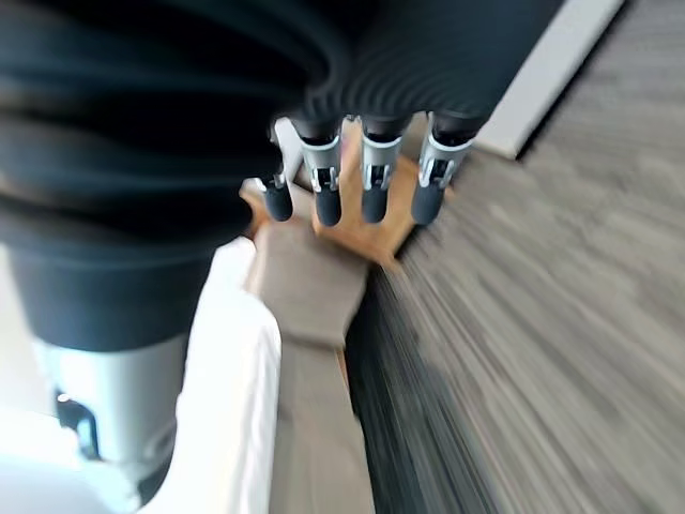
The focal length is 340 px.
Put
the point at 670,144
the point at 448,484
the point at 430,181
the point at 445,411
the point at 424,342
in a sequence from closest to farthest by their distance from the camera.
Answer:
the point at 430,181, the point at 670,144, the point at 448,484, the point at 445,411, the point at 424,342

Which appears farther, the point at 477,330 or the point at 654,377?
the point at 477,330

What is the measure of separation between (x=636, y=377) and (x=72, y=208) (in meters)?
0.762

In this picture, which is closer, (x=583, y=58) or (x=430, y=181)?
(x=430, y=181)

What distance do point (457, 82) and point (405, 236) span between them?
53.86 inches

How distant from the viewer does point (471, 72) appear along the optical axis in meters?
0.077

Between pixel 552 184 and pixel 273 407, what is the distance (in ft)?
2.766

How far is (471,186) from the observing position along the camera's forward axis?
44.62 inches

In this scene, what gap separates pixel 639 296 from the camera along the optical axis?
59.3cm

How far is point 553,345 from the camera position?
0.697 m

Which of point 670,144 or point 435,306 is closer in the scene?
point 670,144

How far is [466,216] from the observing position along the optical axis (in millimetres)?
1101

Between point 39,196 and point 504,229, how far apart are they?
3.394 ft

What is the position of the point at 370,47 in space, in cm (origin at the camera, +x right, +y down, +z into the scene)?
(0.9, -4.6, 6.9)

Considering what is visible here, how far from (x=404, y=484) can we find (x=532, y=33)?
105.9cm

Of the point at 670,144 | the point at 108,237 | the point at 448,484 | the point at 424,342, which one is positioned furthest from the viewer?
the point at 424,342

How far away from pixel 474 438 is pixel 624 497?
297mm

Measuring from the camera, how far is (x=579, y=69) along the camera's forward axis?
35.30 inches

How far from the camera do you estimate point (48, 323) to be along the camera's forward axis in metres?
0.074

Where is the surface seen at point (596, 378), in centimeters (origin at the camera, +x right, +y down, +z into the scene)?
(48.2, 18.6, 60.6)

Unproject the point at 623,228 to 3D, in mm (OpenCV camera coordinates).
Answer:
(578, -89, 660)

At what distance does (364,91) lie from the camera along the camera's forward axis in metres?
0.078

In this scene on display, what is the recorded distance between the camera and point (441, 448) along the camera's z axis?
0.851 metres
